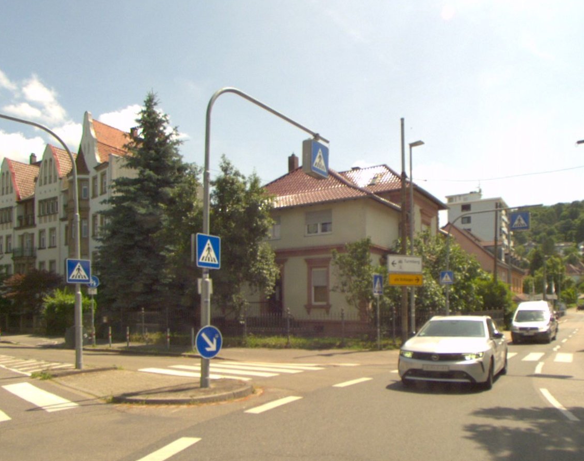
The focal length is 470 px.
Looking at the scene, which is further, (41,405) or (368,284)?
(368,284)

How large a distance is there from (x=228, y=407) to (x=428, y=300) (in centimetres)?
1713

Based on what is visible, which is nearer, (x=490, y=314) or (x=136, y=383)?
(x=136, y=383)

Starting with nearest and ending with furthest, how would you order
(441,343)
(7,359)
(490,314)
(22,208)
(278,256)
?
1. (441,343)
2. (7,359)
3. (278,256)
4. (490,314)
5. (22,208)

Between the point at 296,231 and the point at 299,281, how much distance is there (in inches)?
111

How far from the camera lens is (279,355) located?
17.6 m

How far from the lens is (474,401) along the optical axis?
26.1 ft

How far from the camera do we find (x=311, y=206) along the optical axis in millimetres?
25401

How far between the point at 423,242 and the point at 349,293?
10.7 metres

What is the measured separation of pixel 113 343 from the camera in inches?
979

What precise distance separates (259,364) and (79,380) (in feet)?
19.4

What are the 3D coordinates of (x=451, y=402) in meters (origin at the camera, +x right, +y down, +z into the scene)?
(2.93, 3.10, 8.08)

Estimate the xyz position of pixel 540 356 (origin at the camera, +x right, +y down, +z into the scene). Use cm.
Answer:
(942, 469, 1675)

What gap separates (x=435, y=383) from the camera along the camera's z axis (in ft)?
28.6

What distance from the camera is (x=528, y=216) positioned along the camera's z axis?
20.2 m

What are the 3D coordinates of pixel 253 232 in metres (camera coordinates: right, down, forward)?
(-1.60, 0.16, 21.46)

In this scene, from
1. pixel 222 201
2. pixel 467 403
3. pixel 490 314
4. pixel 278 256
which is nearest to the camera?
pixel 467 403

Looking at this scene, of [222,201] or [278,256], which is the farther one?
[278,256]

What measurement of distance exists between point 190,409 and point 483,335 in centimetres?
708

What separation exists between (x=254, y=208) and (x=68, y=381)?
11.2 metres

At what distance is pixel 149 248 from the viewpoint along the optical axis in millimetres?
28147

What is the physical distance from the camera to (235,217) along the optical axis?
22798mm

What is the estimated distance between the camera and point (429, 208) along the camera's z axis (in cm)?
3065
